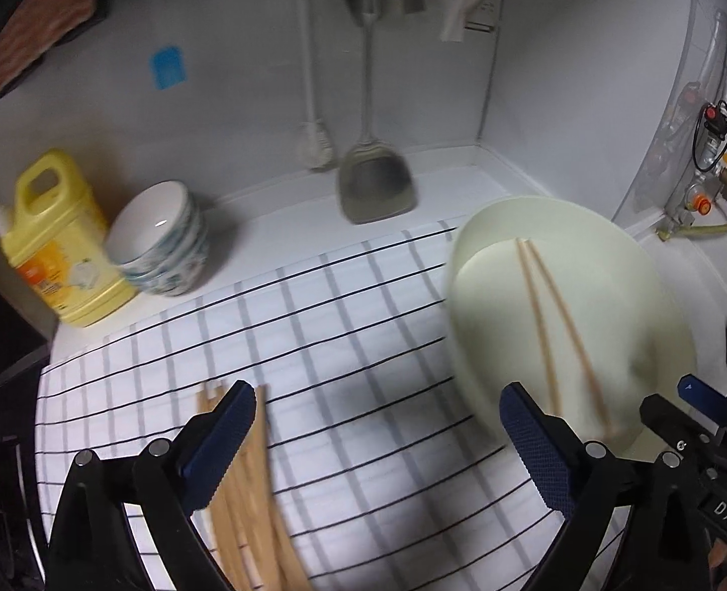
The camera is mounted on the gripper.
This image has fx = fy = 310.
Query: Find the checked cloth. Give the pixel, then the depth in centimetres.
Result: [353, 323], 29 centimetres
